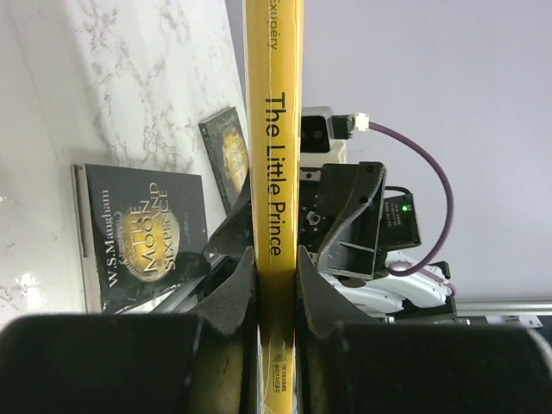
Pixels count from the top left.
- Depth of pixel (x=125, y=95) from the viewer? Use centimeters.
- Depth: 39.8 centimeters.
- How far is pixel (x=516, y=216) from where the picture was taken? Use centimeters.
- Depth: 75.1 centimeters.
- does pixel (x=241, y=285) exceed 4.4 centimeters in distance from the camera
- yes
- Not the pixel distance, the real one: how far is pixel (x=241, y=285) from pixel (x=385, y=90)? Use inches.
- Straight line: 28.9 inches.
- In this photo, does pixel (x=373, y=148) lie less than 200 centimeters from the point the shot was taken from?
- yes
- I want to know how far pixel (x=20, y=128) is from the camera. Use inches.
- Roughly 10.8 inches from the viewpoint.
